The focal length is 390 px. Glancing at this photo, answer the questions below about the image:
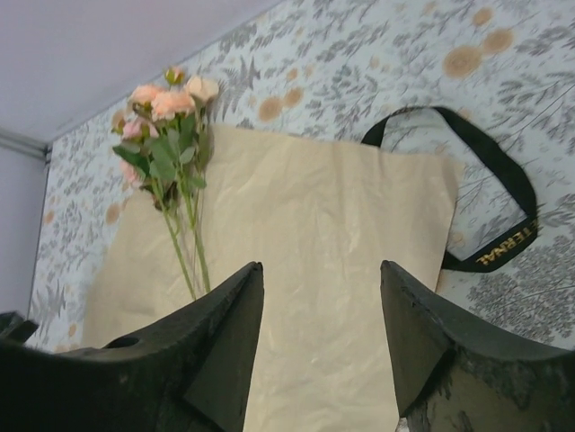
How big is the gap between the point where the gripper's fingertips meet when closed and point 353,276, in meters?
0.27

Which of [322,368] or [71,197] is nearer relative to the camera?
[322,368]

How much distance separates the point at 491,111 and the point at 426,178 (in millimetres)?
96

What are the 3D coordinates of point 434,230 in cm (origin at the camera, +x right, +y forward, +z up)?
(14.5, 37.0, -1.5)

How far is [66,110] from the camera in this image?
0.86m

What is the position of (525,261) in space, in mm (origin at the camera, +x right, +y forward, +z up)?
(214, 329, -41)

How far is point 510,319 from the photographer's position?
32.5cm

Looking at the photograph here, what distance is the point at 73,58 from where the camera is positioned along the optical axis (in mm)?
722

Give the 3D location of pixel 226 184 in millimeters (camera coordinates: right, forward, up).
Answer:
(-85, 566, 45)

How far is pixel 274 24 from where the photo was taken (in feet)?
1.97

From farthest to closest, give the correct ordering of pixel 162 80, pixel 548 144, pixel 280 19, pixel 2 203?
pixel 2 203 → pixel 162 80 → pixel 280 19 → pixel 548 144

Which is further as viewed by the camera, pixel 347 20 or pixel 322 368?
pixel 347 20

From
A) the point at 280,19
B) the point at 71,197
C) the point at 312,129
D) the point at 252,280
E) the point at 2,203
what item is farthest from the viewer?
the point at 2,203

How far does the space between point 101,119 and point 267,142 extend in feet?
1.52

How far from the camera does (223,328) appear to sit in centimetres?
9.2

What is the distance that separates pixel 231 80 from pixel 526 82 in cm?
42.3

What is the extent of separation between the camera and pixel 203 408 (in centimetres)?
7.7

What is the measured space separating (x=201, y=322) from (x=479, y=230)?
338 mm

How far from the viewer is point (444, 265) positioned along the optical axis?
0.36 m

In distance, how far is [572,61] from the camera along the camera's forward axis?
345mm

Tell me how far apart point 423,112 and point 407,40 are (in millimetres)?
104

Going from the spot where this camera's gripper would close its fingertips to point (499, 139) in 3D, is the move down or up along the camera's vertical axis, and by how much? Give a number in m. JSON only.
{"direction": "up", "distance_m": 0.096}

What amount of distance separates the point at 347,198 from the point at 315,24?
279 millimetres

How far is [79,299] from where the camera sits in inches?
28.00

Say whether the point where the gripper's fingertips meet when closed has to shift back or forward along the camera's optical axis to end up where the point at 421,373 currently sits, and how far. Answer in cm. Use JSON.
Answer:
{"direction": "back", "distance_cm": 6.5}

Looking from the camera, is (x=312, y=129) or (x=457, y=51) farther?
(x=312, y=129)

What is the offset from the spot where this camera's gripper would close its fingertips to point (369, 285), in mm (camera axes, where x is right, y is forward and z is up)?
(73, 249, -52)
